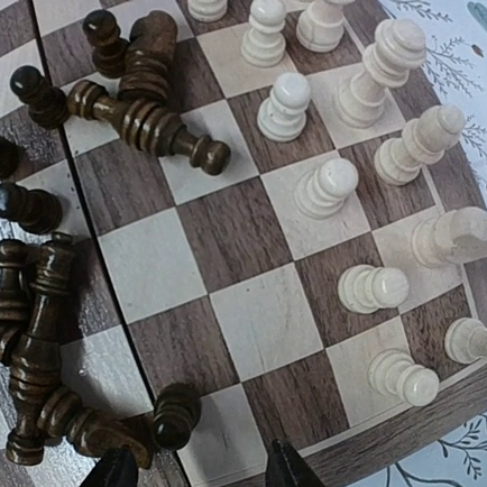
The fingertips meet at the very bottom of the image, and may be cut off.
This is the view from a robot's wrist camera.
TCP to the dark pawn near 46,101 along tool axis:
6.6 cm
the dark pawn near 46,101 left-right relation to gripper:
Left
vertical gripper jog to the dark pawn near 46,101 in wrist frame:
Up 8.9 cm
